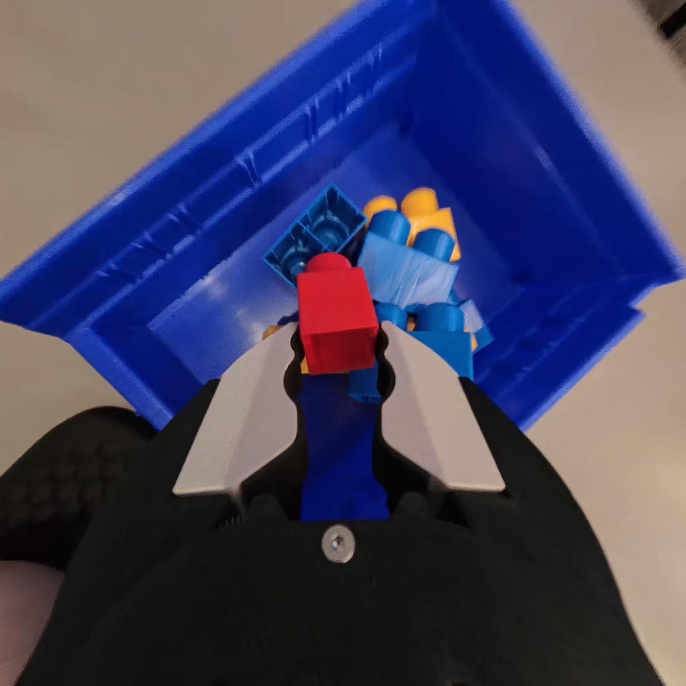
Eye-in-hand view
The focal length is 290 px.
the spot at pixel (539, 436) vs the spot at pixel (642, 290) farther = spot at pixel (539, 436)
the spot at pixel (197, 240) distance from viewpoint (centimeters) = 18.2
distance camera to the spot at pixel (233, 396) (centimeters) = 8.7
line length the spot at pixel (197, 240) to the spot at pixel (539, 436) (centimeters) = 32.6
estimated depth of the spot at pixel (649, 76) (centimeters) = 26.4
